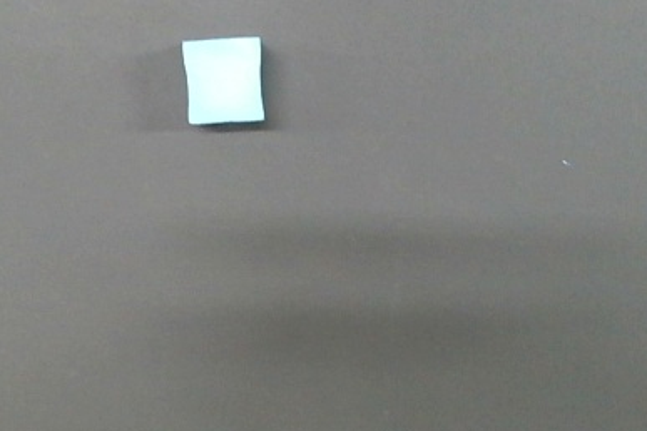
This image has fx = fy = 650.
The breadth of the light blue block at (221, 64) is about 5 cm.
